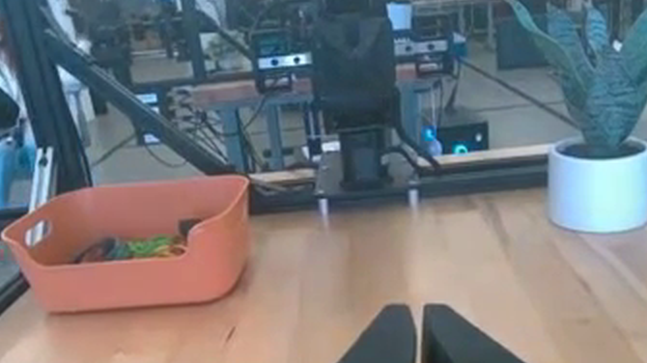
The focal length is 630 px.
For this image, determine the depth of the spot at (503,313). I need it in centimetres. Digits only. 47.2
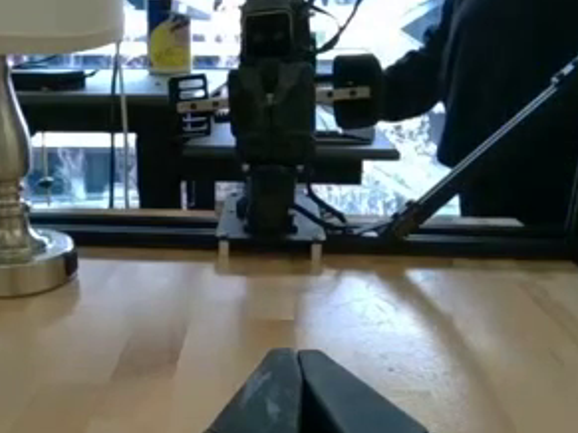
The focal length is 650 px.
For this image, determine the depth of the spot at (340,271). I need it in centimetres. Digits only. 71.9
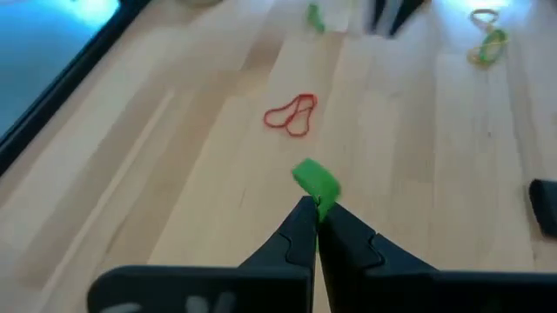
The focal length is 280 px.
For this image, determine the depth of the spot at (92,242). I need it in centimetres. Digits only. 31.0
